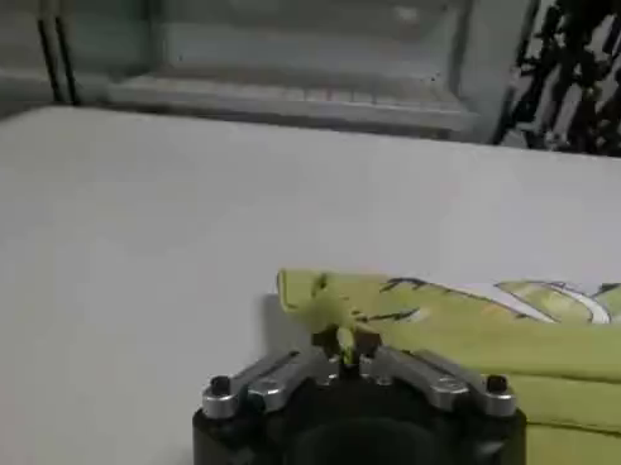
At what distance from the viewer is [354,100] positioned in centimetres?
106.3

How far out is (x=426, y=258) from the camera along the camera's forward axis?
0.312 meters

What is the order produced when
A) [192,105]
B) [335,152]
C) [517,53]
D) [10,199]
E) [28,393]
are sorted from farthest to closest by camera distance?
[192,105]
[517,53]
[335,152]
[10,199]
[28,393]

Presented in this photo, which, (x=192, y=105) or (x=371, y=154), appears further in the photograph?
(x=192, y=105)

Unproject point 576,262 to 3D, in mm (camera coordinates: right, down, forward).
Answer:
(208, 23, 320)

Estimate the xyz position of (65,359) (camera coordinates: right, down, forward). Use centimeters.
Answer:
(-12.3, 6.4, 21.0)

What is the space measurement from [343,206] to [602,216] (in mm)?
254

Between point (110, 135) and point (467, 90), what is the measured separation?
92.4cm

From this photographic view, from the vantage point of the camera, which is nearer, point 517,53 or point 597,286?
point 597,286

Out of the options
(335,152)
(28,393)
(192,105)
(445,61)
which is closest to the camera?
(28,393)

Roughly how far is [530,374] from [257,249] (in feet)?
0.628

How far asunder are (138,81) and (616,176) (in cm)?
106.7

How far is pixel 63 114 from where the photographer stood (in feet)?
1.878

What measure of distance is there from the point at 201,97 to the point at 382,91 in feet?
1.594

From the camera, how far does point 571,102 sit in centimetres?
102.6

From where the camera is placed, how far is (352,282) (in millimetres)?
261

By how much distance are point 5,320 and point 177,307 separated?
9.1cm

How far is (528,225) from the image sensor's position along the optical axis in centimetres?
37.0

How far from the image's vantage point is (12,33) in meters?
1.275

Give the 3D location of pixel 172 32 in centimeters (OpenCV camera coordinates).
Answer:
(-42.5, -62.0, 130.2)

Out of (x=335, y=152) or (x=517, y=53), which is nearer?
(x=335, y=152)

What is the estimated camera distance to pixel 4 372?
0.662ft

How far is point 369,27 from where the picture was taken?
1.259 m
